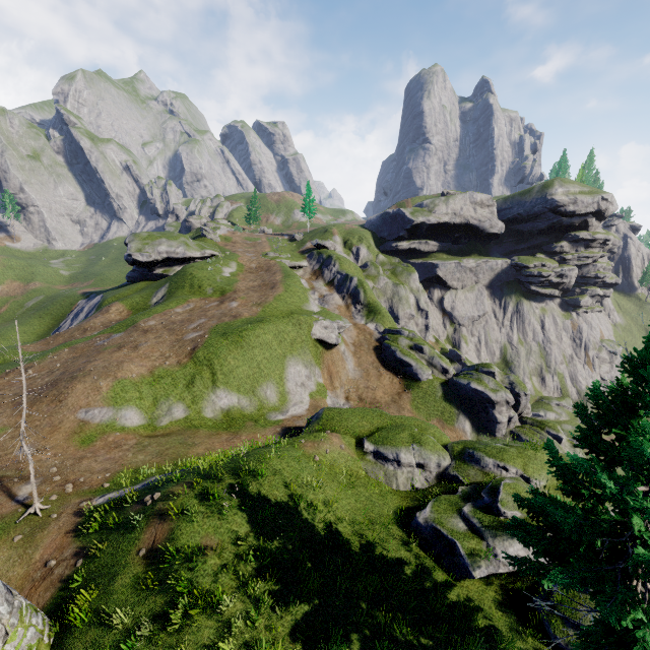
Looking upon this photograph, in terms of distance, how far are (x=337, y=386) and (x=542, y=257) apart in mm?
56862

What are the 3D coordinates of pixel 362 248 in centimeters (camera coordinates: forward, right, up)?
(6469, 738, 1526)

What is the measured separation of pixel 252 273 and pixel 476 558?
42.0m

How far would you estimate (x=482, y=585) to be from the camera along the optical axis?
13.5 meters

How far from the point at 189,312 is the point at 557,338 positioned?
68.0 m

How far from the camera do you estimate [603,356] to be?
6412cm

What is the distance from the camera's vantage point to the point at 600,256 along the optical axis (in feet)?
216

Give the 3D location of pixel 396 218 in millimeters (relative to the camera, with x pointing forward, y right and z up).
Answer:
(66812, 14720, 21818)

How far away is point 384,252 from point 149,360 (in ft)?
172

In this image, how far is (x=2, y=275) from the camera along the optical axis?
216ft

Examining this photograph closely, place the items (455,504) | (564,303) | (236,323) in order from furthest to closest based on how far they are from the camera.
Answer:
(564,303), (236,323), (455,504)

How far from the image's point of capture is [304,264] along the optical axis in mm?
56000

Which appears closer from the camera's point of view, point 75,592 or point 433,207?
point 75,592

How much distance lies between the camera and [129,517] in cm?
1360

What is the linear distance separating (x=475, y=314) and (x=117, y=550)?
64.3 metres

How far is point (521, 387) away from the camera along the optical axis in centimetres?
3116

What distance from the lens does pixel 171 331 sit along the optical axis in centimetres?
3130

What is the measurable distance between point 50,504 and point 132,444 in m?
5.52

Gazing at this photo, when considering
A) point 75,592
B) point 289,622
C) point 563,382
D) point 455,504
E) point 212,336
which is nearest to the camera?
point 289,622

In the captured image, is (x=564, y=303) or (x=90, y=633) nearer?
(x=90, y=633)

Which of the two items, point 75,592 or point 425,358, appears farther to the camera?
point 425,358

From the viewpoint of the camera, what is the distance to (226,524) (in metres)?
12.7

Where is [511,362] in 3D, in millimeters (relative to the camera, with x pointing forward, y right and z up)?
(62469, 35822, -7125)
